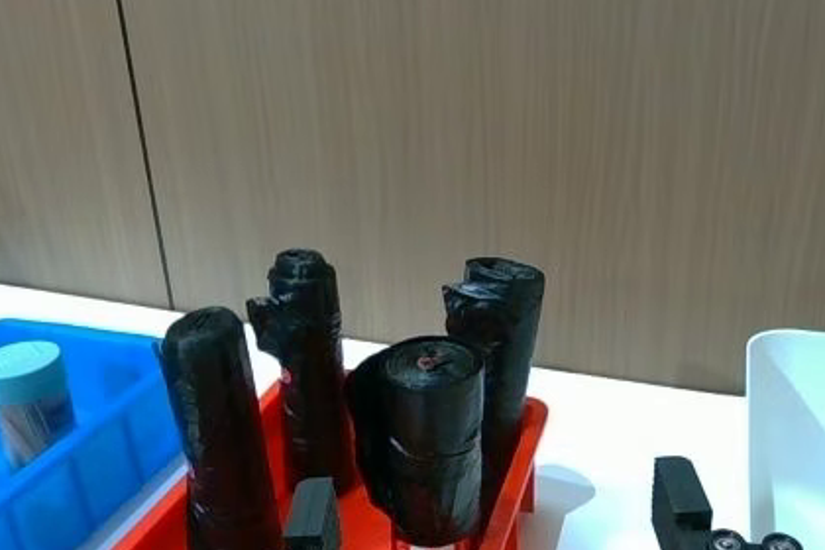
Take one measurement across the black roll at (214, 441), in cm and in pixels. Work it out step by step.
Actual size: about 3.8 cm
Opposite edges: (183, 447), (262, 433)
Size in the image = sqrt((262 - 183)^2 + (447 - 433)^2) = 80 px
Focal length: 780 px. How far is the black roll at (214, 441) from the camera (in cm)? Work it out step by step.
Distance from the camera = focal length * actual size / size in the image = 780 * 3.8 / 80 = 37.0 cm
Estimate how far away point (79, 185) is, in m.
0.742
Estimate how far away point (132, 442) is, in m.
0.496
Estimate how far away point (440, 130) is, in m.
0.612
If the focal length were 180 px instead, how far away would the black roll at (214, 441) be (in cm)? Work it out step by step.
Distance from the camera = focal length * actual size / size in the image = 180 * 3.8 / 80 = 8.6 cm
